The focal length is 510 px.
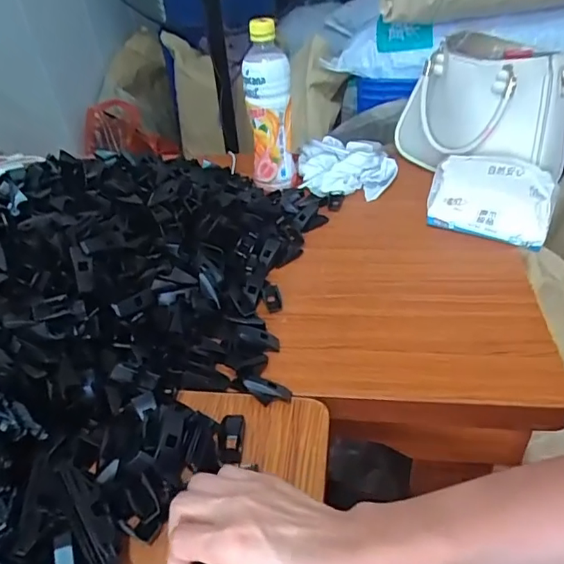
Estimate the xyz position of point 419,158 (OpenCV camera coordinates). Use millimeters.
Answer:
(200, -181, 741)

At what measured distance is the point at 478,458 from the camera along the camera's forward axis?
1.595ft

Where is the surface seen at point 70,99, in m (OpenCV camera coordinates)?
(-0.724, -0.628, 1.741)

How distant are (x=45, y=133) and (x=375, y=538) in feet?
5.813

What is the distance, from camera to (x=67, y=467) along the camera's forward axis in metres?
0.334

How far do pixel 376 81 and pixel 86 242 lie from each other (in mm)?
826

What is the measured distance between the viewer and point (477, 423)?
429 mm

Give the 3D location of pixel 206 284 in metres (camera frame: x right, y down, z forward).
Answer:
(-0.076, 0.003, 0.511)

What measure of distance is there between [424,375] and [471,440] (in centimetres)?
9.0

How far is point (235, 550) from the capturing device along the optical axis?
0.886 feet

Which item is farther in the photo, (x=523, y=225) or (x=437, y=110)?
(x=437, y=110)

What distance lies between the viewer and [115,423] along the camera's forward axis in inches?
15.69

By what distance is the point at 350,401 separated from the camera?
432 millimetres

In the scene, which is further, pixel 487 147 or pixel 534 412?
pixel 487 147

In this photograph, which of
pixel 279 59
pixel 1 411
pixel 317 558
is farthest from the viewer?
pixel 279 59

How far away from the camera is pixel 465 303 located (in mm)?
508

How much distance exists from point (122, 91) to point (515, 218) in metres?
1.637

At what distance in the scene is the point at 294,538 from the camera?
10.92 inches

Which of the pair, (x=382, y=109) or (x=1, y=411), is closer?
(x=1, y=411)

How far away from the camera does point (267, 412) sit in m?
0.417

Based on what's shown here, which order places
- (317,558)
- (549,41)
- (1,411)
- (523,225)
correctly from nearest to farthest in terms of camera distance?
(317,558) → (1,411) → (523,225) → (549,41)

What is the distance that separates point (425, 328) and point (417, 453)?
125mm

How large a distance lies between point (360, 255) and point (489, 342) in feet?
0.587
